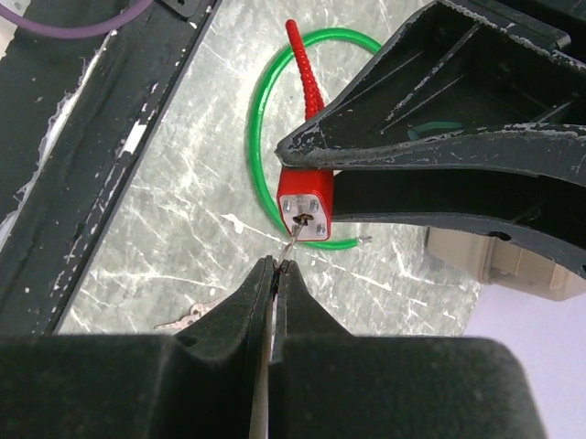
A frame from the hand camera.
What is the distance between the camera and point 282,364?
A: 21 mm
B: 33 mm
B
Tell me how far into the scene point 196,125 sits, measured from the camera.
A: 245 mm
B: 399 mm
B
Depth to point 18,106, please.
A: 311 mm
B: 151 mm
A
